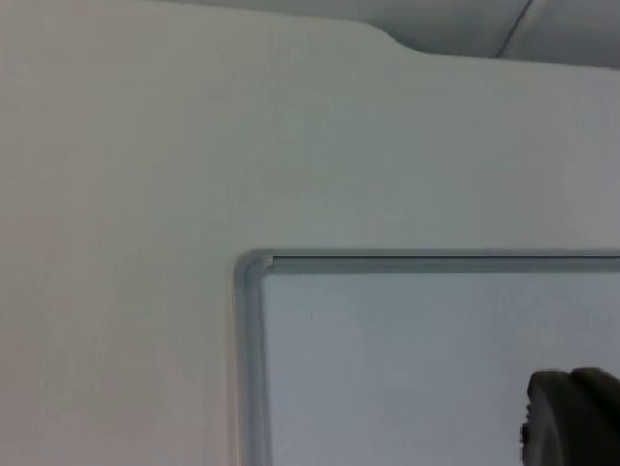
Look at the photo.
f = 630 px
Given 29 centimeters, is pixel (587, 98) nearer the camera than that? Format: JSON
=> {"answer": false}
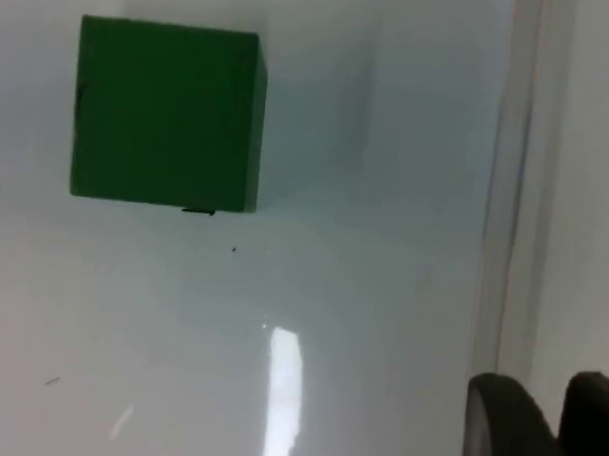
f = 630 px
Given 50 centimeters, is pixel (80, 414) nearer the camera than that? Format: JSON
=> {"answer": true}
